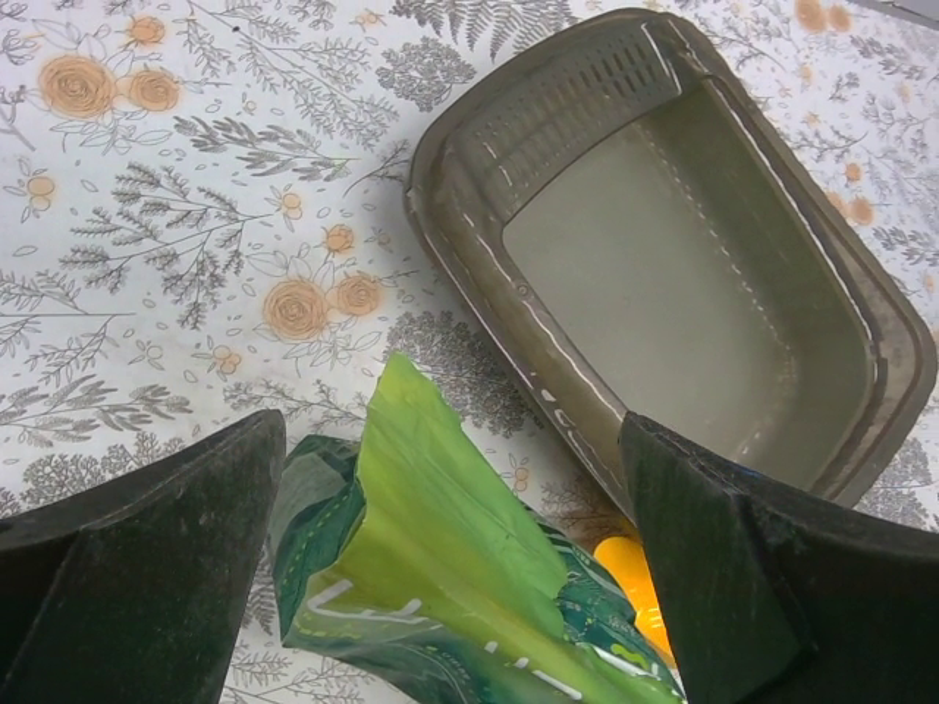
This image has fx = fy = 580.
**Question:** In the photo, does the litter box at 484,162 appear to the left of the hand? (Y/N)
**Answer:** N

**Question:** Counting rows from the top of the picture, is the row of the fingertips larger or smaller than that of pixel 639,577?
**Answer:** The row number is smaller for the fingertips.

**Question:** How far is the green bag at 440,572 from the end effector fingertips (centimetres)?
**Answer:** 5 cm in a straight line.

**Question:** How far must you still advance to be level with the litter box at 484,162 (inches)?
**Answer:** 8 in or so.

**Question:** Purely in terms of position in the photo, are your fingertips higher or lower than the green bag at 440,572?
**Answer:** In the photo, the fingertips appear higher than the green bag at 440,572.

